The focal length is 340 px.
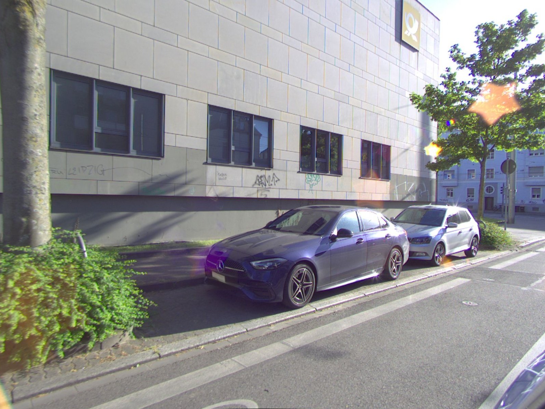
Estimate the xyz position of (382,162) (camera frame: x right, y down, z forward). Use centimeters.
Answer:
(516, -192, 1608)

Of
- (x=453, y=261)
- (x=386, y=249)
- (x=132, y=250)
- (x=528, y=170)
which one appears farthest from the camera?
(x=528, y=170)

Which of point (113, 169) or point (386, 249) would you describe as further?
point (113, 169)

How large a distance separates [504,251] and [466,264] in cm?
368

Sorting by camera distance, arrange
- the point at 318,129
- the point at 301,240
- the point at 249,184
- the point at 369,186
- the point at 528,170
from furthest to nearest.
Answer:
the point at 528,170 → the point at 369,186 → the point at 318,129 → the point at 249,184 → the point at 301,240

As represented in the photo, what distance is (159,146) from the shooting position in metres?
8.89

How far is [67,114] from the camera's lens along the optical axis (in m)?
7.45

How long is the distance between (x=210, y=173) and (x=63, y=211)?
152 inches

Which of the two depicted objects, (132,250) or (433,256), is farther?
(433,256)

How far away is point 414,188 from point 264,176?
1049cm

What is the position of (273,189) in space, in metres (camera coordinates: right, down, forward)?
(0.04, -0.50, 11.52)

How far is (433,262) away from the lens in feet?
28.4

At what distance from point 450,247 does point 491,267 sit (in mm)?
984

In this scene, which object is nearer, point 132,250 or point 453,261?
point 132,250

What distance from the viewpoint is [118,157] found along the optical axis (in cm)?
811

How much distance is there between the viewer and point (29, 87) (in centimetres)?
348

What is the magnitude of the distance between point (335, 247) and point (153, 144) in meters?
5.79

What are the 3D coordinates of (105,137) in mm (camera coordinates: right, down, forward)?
(-4020, -1558, 8015)

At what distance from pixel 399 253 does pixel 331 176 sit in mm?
6905

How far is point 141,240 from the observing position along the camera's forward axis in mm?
8714

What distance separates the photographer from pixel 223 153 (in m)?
10.2

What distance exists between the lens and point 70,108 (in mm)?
7472

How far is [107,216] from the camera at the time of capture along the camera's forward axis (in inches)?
320
